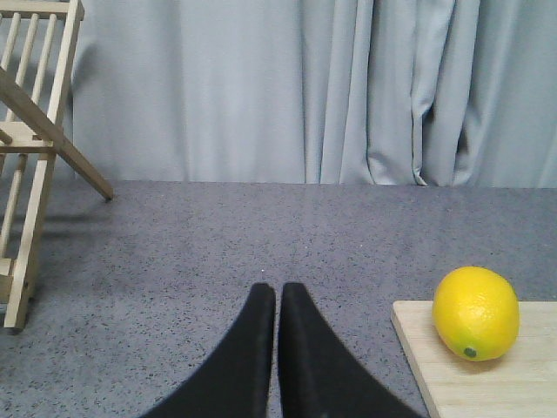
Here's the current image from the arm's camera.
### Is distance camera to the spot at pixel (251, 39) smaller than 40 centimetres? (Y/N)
N.

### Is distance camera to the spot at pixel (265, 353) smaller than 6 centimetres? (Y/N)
N.

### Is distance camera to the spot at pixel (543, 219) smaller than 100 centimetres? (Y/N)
Y.

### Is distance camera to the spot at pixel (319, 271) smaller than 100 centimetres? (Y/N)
Y.

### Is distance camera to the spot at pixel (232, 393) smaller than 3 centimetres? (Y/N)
N.

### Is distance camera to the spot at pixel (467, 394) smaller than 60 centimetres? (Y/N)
Y.

